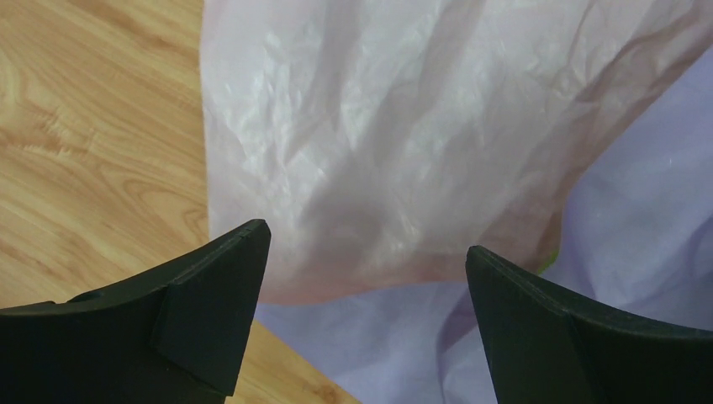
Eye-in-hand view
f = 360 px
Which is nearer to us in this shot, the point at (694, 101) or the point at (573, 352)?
point at (573, 352)
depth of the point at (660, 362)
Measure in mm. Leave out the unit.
51
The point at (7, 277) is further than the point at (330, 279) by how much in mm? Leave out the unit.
44
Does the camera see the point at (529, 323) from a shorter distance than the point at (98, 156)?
Yes.
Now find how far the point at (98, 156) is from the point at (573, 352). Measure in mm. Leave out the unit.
253
